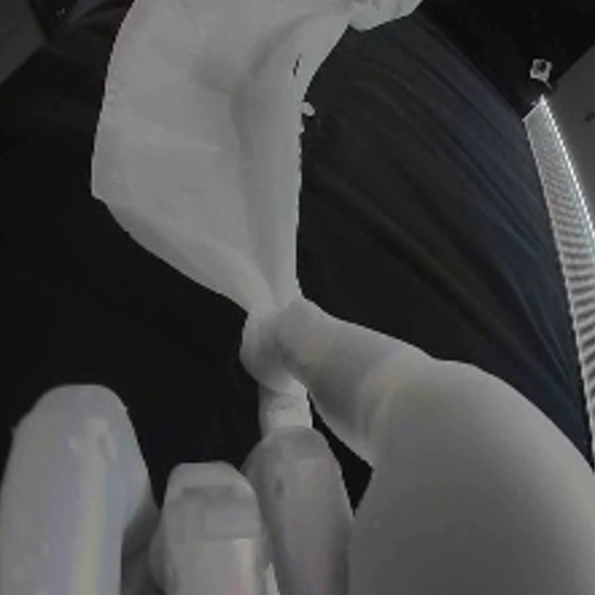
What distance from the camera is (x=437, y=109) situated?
147.1 cm

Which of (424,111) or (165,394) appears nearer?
(165,394)

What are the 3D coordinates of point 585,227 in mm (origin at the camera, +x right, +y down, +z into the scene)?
(1384, -376, 1459)

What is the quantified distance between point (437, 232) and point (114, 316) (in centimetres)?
90.7

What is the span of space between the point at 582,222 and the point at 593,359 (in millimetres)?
632

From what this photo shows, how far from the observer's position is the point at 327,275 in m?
0.81

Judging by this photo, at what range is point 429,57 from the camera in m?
1.70

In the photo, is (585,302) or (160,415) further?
(585,302)

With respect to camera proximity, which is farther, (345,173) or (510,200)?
(510,200)

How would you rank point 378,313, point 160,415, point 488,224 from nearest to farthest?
point 160,415
point 378,313
point 488,224

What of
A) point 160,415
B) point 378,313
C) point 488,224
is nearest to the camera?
point 160,415

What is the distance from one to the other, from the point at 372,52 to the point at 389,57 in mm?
95

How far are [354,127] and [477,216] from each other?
0.55 meters

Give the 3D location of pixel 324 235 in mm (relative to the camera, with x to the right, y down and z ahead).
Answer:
(61, -117, 859)

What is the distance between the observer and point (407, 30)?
172.5 cm

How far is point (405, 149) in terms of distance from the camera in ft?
3.92

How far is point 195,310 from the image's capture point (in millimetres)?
630

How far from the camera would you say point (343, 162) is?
100.5cm

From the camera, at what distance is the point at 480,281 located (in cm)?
110.5

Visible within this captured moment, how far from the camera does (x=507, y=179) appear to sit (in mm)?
1574

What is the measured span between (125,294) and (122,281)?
21 mm

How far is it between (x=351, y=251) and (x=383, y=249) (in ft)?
0.36

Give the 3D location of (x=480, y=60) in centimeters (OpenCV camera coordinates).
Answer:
(111.1, -133.1, 210.8)
